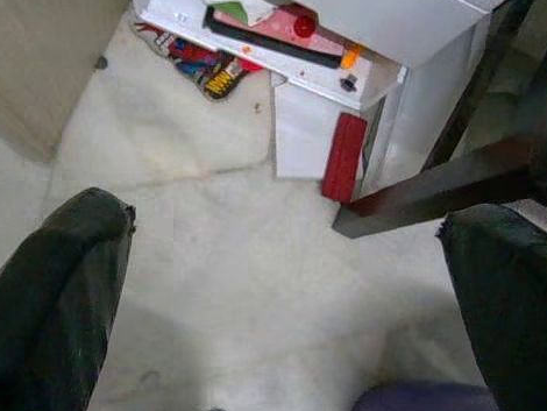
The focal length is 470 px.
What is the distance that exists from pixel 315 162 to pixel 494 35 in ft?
0.987

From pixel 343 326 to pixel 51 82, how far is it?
533 millimetres

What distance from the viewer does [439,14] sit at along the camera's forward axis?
19.72 inches

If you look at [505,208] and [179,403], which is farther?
[179,403]

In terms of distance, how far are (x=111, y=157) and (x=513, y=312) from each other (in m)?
0.663

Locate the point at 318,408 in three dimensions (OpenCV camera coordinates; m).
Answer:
(0.065, 0.301, 0.703)

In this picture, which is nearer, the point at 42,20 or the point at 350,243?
the point at 42,20

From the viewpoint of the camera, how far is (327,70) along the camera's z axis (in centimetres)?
72.9

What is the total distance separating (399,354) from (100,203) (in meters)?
0.732

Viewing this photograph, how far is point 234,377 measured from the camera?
2.237 ft

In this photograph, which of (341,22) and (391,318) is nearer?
(341,22)

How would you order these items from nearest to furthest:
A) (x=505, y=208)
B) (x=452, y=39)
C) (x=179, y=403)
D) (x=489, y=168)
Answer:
(x=505, y=208) → (x=489, y=168) → (x=452, y=39) → (x=179, y=403)

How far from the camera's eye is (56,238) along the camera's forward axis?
7.2 cm

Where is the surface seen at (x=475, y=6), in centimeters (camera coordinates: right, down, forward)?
(20.2, -20.0, 47.4)

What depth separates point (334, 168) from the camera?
73.2cm

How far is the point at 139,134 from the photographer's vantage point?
2.255ft

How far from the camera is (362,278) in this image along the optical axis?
74.3 cm

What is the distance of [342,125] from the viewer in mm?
741

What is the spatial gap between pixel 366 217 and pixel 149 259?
315 mm

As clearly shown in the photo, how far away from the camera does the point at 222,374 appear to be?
68.0cm

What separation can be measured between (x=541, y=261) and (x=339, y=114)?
27.33 inches

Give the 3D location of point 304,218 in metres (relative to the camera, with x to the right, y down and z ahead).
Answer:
(0.046, 0.020, 0.732)

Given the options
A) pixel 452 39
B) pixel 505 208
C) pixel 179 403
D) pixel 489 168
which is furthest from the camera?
pixel 179 403
